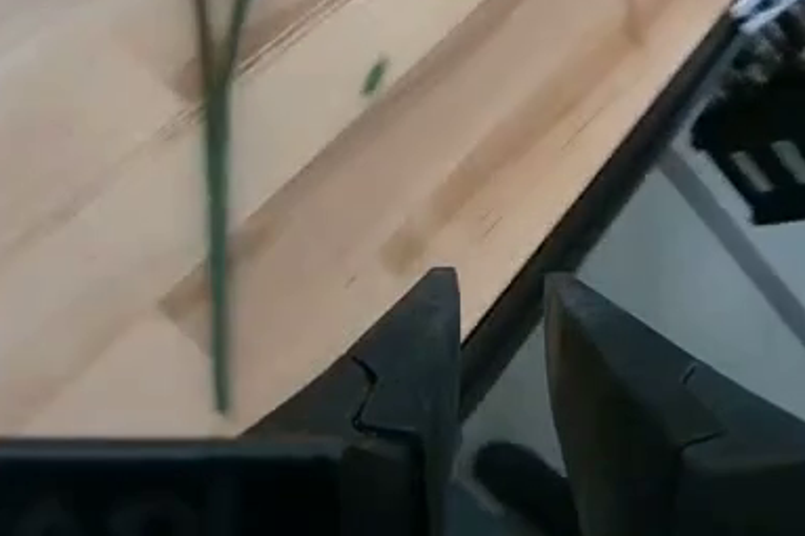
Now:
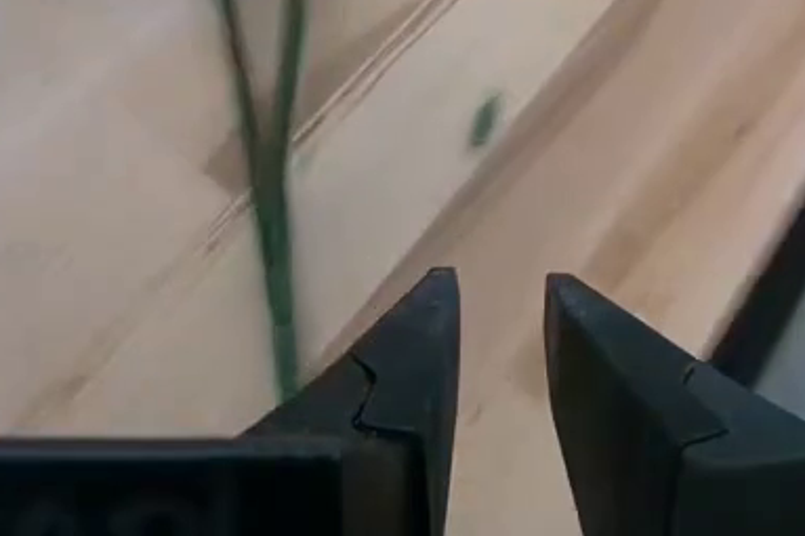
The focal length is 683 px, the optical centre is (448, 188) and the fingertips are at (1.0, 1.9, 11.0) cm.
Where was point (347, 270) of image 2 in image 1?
[267, 166]
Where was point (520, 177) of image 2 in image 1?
[398, 119]
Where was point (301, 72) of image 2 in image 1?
[246, 23]
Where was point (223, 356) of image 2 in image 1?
[171, 214]
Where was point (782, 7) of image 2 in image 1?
[604, 27]
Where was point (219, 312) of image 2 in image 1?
[171, 183]
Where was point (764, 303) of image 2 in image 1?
[575, 231]
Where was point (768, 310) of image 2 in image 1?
[582, 237]
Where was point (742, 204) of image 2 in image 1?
[564, 160]
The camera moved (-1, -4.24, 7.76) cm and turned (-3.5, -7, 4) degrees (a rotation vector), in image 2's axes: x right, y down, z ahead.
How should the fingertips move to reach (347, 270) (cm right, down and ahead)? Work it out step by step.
In image 1: (267, 166)
Lens distortion: small
Corrected for the turn = (267, 166) rotated by (3.5, 7, -4) degrees = (351, 135)
Disparity in y = 135 - 270 = -135 px
Pixels from centre = 135 - 188 = -53 px
Depth = (focal length · move down - pixels from centre · move ahead) / disparity = (683 · (-4.24) - (-53) · 7.76) / (-135) = (-2895.92 - (-411.28)) / (-135) = -2484.64 / (-135) = 18.4 cm
Right of the camera = (x - centre x) · depth / focal length = (347 - 448) · 18.4 / 683 = -2.7 cm
Down from the camera = (y - centre y) · depth / focal length = (270 - 188) · 18.4 / 683 = 2.2 cm
From the fingertips = (right, down, depth) - fingertips = (-2.7, 2.2, 18.4) - (1.0, 1.9, 11.0) = (-3.7, 0.3, 7.4) cm
Between the fingers? no
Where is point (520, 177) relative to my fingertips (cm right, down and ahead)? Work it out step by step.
In image 1: (398, 119)
Lens distortion: small
Corrected for the turn = (398, 119) rotated by (3.5, 7, -4) degrees = (475, 77)
Disparity in y = 77 - 177 = -100 px
Pixels from centre = 77 - 188 = -111 px
Depth = (focal length · move down - pixels from centre · move ahead) / disparity = (683 · (-4.24) - (-111) · 7.76) / (-100) = (-2895.92 - (-861.36)) / (-100) = -2034.56 / (-100) = 20.3 cm
Right of the camera = (x - centre x) · depth / focal length = (520 - 448) · 20.3 / 683 = 2.1 cm
Down from the camera = (y - centre y) · depth / focal length = (177 - 188) · 20.3 / 683 = -0.3 cm
From the fingertips = (right, down, depth) - fingertips = (2.1, -0.3, 20.3) - (1.0, 1.9, 11.0) = (1.1, -2.2, 9.3) cm
Between the fingers? no
